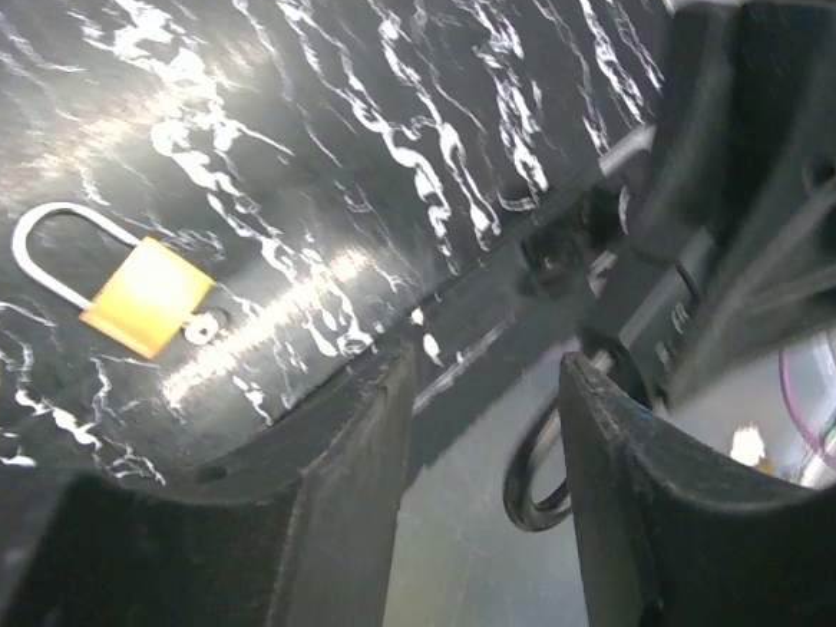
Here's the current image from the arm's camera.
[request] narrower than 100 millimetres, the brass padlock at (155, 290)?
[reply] Yep.
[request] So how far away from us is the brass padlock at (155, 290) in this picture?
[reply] Close to 40.3 centimetres.
